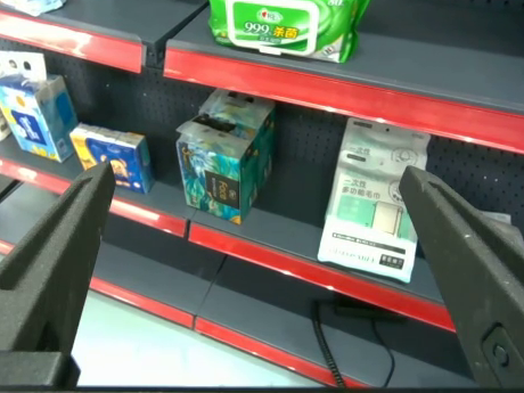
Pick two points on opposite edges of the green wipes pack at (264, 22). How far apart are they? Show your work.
Real size ~ 18.1 cm
Opposite edges: (210, 22), (358, 22)
Size in pixels = 358 - 210 = 148 px
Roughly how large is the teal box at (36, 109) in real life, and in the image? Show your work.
Real size ~ 18.5 cm
Opposite edges: (25, 77), (54, 160)
Size in pixels = sqrt((54 - 25)**2 + (160 - 77)**2) = 88 px
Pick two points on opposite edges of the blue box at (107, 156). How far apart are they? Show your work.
Real size ~ 15.1 cm
Opposite edges: (77, 151), (149, 165)
Size in pixels = sqrt((149 - 77)**2 + (165 - 151)**2) = 73 px
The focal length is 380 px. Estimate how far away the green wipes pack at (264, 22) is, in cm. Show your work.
Distance from the camera = focal length * real size / size in pixels = 380 * 18.1 / 148 = 46.5 cm
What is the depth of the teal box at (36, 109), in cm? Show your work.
Distance from the camera = focal length * real size / size in pixels = 380 * 18.5 / 88 = 79.9 cm
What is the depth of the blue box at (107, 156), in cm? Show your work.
Distance from the camera = focal length * real size / size in pixels = 380 * 15.1 / 73 = 78.6 cm
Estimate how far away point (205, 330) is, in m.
0.973
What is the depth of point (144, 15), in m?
0.553
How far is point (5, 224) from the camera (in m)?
1.128
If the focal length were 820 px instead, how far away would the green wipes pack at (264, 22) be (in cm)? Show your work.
Distance from the camera = focal length * real size / size in pixels = 820 * 18.1 / 148 = 100.3 cm
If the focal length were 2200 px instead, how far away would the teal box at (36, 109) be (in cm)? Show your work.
Distance from the camera = focal length * real size / size in pixels = 2200 * 18.5 / 88 = 462.5 cm
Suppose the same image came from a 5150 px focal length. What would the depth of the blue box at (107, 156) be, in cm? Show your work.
Distance from the camera = focal length * real size / size in pixels = 5150 * 15.1 / 73 = 1065.3 cm
